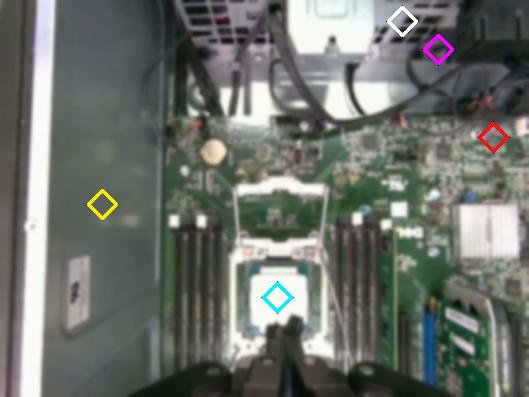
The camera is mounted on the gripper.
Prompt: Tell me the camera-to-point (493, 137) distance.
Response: 0.258m

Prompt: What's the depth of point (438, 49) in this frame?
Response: 0.273m

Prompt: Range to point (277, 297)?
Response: 0.247m

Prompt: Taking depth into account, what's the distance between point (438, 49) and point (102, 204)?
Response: 0.285m

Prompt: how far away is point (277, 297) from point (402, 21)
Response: 0.225m

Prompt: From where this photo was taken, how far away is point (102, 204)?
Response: 0.168m

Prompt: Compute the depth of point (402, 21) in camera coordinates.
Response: 0.239m

